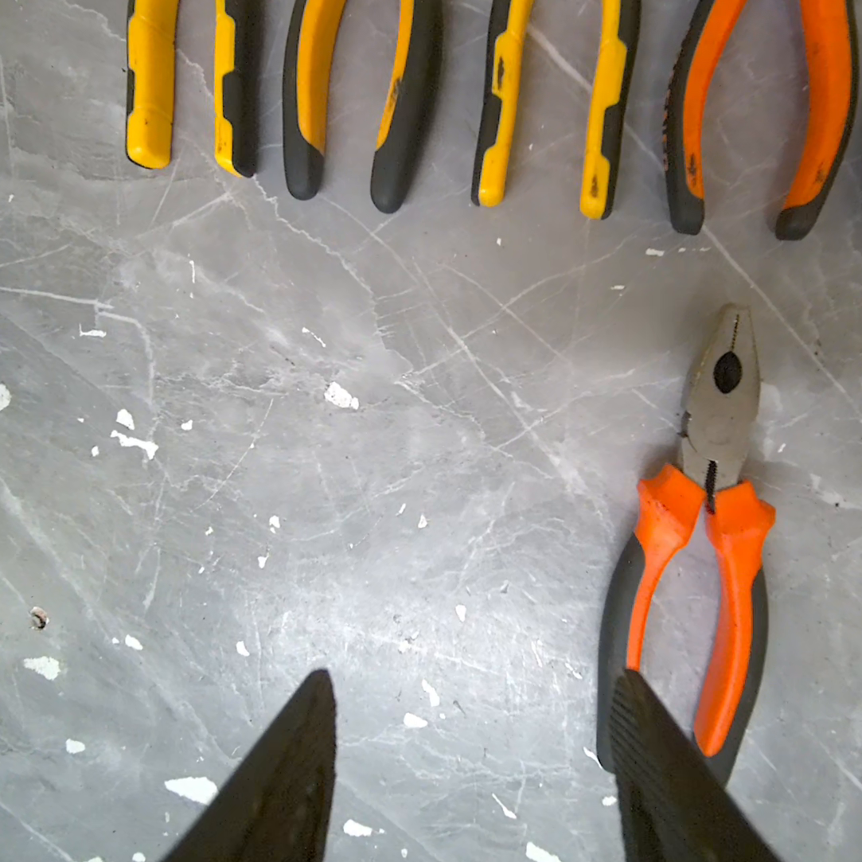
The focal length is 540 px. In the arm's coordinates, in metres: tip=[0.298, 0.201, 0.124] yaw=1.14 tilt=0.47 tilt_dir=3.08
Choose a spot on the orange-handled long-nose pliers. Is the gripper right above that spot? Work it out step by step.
Orange-handled long-nose pliers: at (830, 115)
Going straight down, the gripper lands at: (518, 526)
Error right in the image ≈ 0.099 m
Error up in the image ≈ 0.132 m
Image right, in the arm's axes = (cos(yaw), sin(yaw)) = (cos(1.14), sin(1.14)) = (0.418, 0.909)
Image up, in the arm's axes = (-sin(yaw), cos(yaw)) = (-0.909, 0.418)
Move = error right * image right + error up * image up = 0.099 * (0.418, 0.909) + 0.132 * (-0.909, 0.418) = (-0.079, 0.145) m
Target = tip + move = (0.298, 0.201) + (-0.079, 0.145) = (0.219, 0.346) m
Length of the move = sqrt((-0.079)^2 + 0.145^2) = 0.165 m
Lined up (within 0.02 m)? 0.165 >= 0.02, so no
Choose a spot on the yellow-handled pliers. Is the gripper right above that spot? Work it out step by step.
Yellow-handled pliers: at (490, 157)
Going straight down, the gripper lands at: (518, 526)
Error right in the image ≈ -0.009 m
Error up in the image ≈ 0.127 m
Image right, in the arm's axes = (cos(yaw), sin(yaw)) = (cos(1.14), sin(1.14)) = (0.418, 0.909)
Image up, in the arm's axes = (-sin(yaw), cos(yaw)) = (-0.909, 0.418)
Move = error right * image right + error up * image up = -0.009 * (0.418, 0.909) + 0.127 * (-0.909, 0.418) = (-0.119, 0.045) m
Target = tip + move = (0.298, 0.201) + (-0.119, 0.045) = (0.179, 0.246) m
Length of the move = sqrt((-0.119)^2 + 0.045^2) = 0.127 m
Lined up (within 0.02 m)? 0.127 >= 0.02, so no
